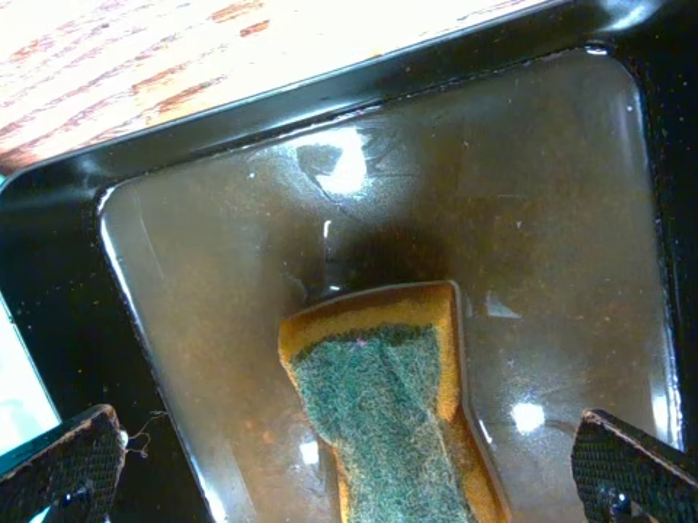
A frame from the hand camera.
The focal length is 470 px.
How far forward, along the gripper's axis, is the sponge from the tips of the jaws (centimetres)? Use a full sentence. The fingertips would come level with the sponge after a forward move of 3.5 cm.
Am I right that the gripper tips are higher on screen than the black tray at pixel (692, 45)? No.
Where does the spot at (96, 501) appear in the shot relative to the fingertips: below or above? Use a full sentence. The spot at (96, 501) appears below the fingertips in the shot.
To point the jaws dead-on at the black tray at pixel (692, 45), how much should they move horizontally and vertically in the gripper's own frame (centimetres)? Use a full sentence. To point right at the black tray, I need to shift 7.7 cm to the right and 7.1 cm up.
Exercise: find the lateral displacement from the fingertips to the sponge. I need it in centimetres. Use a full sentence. The arm's lateral step to align the jaws with the sponge is 0.7 cm to the right.
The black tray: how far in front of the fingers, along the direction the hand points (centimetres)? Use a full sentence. Only counting the approach direction, the black tray is forward of the fingertip plane by 4.3 cm.
